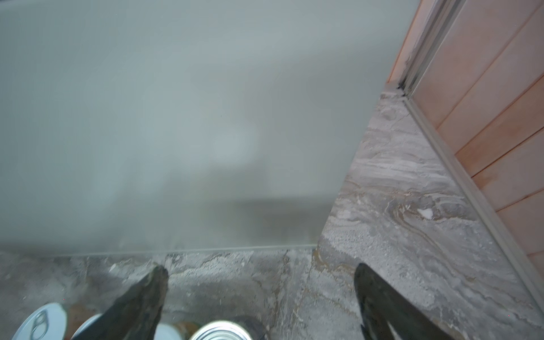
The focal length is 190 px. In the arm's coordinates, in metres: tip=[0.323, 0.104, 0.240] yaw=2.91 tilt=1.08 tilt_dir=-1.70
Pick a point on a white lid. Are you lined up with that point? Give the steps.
White lid: pixel (44, 326)
Going straight down, the gripper lands at: (283, 295)
Gap right in the image ≈ -0.315 m
Gap up in the image ≈ -0.032 m
Image right, in the arm's axes = (cos(yaw), sin(yaw)) = (cos(2.91), sin(2.91)) = (-0.973, 0.230)
Image up, in the arm's axes = (-sin(yaw), cos(yaw)) = (-0.230, -0.973)
Move = gap right · image right + gap up · image up = -0.315 · (-0.973, 0.230) + (-0.032) · (-0.230, -0.973) = (0.314, -0.041) m
Target = tip + move = (0.323, 0.104) + (0.314, -0.041) = (0.637, 0.063) m
Distance to move = √(0.314² + (-0.041)²) = 0.317 m
Lined up (within 0.02 m)? 0.317 ≥ 0.02, so no
